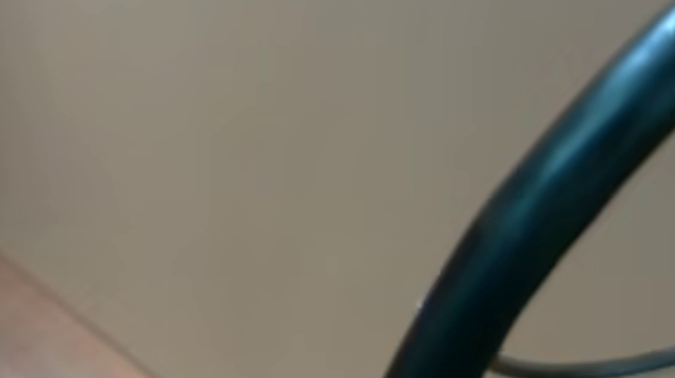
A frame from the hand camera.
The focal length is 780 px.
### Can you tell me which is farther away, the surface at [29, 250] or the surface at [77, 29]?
Comparing the surface at [29, 250] with the surface at [77, 29], the object at greater depth is the surface at [29, 250].

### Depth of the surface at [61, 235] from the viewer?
Along the camera's viewing axis, the surface at [61, 235] is 818 mm out.

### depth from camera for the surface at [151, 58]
The distance from the camera to the surface at [151, 58] is 658 mm.

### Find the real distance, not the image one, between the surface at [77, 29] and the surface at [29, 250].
As the crow flies, the surface at [77, 29] to the surface at [29, 250] is 281 mm.

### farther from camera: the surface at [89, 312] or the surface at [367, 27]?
Comparing the surface at [367, 27] and the surface at [89, 312], the more distant object is the surface at [89, 312].

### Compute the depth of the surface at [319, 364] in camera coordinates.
The distance between the lens and the surface at [319, 364] is 640 mm.

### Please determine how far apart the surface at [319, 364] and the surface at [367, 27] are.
A string stretched from the surface at [319, 364] to the surface at [367, 27] would measure 281 mm.

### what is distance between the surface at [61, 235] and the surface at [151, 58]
Going straight from the surface at [61, 235] to the surface at [151, 58] covers 261 mm.

